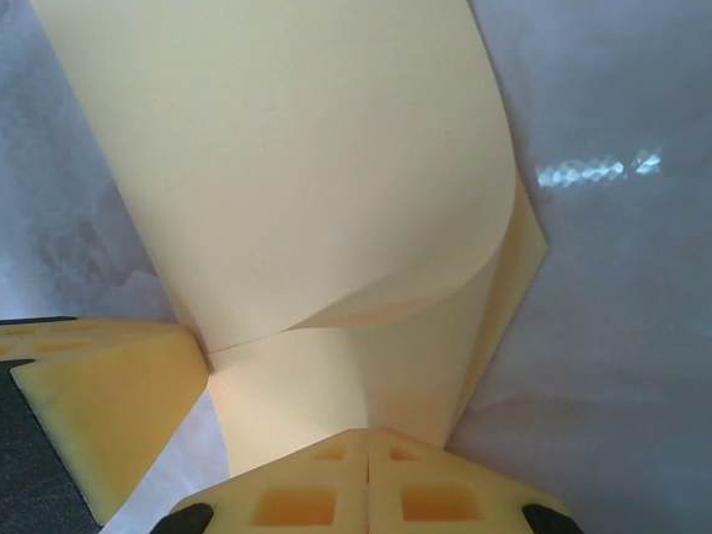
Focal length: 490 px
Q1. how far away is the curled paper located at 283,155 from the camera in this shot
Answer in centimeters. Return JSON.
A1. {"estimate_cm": 9.1}

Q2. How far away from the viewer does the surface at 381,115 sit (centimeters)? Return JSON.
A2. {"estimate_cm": 7.6}

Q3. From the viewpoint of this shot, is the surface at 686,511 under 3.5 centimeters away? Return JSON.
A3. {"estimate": false}

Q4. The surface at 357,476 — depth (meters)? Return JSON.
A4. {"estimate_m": 0.071}

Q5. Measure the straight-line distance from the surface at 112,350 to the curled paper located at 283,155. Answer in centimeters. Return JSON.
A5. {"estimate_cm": 5.2}

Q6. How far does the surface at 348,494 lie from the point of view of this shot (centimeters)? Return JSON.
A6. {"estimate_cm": 6.6}

